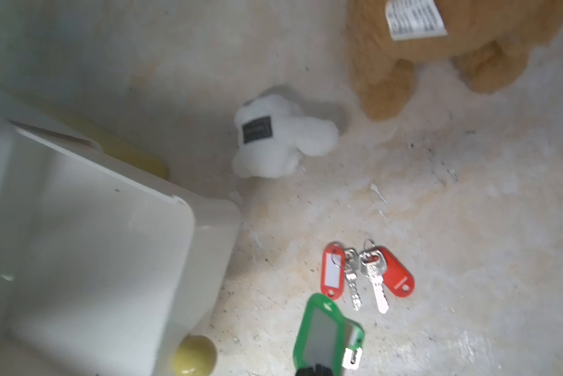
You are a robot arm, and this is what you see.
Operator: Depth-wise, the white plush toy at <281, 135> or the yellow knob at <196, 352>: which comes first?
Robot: the yellow knob
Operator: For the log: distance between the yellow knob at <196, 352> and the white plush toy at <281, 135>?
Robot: roughly 6.6 inches
